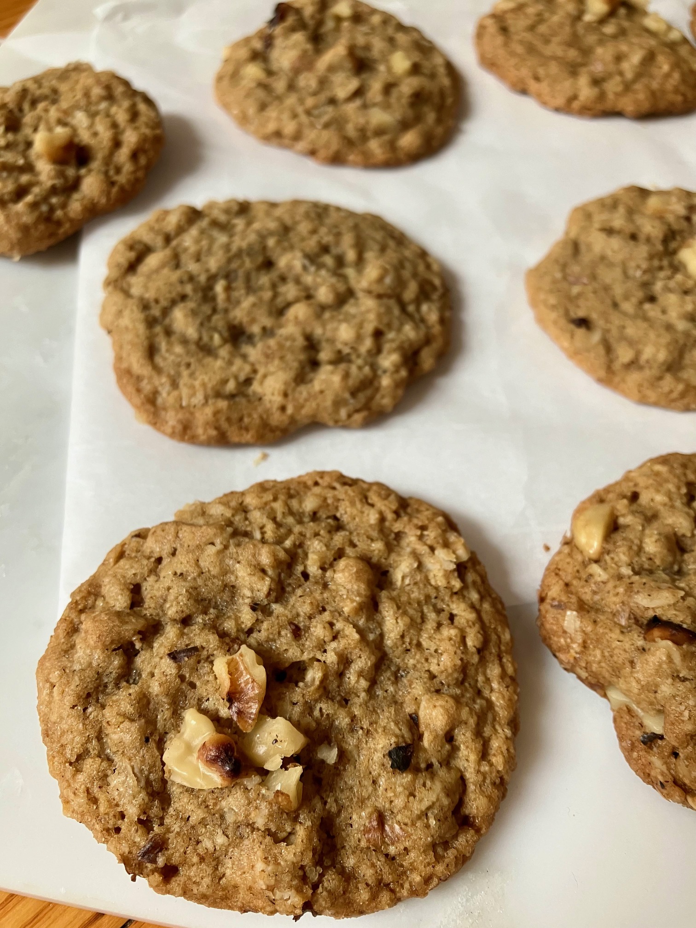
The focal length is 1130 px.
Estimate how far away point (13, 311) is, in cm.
24.4
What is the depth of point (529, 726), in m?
0.204
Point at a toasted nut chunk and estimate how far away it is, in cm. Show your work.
Location: (242, 685)
Opposite edges: (240, 648), (249, 730)
Apparent size = √((249 − 240)² + (730 − 648)²) = 82 px
Actual size ≈ 1.4 cm
Depth = focal length × actual size / apparent size = 1130 × 1.4 / 82 = 19.3 cm
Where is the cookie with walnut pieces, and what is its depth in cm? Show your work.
Location: (286, 698)
Opposite edges: (41, 724), (512, 675)
Apparent size = √((512 − 41)² + (724 − 675)²) = 474 px
Actual size ≈ 7.9 cm
Depth = focal length × actual size / apparent size = 1130 × 7.9 / 474 = 18.8 cm
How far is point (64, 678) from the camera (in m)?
0.188
